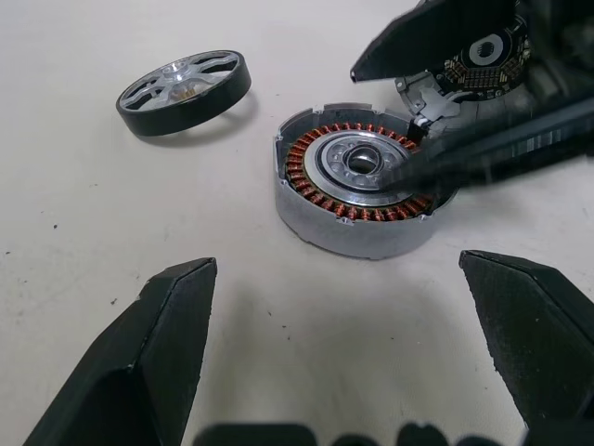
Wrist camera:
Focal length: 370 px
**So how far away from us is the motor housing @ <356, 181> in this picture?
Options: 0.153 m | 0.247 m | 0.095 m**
0.153 m

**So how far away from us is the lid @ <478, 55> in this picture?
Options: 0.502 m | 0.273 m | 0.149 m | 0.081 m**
0.149 m

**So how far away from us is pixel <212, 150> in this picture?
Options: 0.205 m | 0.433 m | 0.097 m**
0.205 m

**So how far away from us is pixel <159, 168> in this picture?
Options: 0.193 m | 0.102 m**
0.193 m

